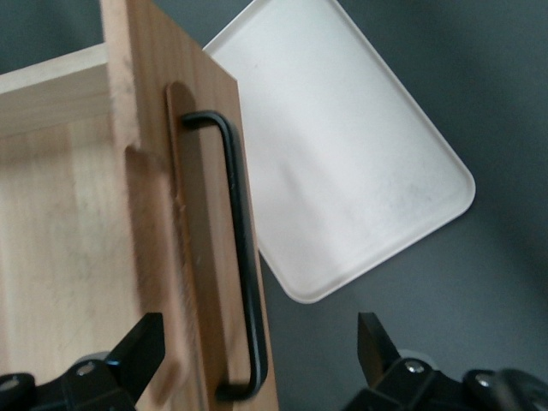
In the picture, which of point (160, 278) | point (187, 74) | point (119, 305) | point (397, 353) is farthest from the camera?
point (119, 305)

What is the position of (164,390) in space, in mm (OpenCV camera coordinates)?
(-54, 89, 157)

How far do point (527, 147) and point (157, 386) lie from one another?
42.4 cm

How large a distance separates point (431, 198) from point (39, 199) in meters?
0.407

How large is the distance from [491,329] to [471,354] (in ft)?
0.125

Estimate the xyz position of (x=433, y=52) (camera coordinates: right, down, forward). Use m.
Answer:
(0.186, -0.183, 0.391)

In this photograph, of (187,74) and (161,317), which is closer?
(161,317)

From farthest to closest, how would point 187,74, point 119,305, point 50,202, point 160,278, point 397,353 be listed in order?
point 50,202 → point 119,305 → point 187,74 → point 160,278 → point 397,353

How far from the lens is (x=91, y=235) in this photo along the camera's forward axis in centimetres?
26.2

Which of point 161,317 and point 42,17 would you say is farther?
point 42,17

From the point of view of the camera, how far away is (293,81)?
447 millimetres

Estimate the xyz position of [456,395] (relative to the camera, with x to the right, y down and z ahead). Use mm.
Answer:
(50, 53, 91)

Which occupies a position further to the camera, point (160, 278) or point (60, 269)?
point (60, 269)

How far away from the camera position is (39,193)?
27.9cm

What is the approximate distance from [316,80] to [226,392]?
37.9cm

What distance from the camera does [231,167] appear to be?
189 mm

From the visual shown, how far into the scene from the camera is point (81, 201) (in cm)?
26.6

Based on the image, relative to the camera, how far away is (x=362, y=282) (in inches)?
16.81

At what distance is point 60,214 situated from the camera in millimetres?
272

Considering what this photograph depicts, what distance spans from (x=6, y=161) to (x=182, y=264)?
0.232 m

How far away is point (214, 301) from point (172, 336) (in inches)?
1.45

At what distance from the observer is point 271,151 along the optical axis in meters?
0.460

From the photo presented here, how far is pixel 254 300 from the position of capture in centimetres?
18.2
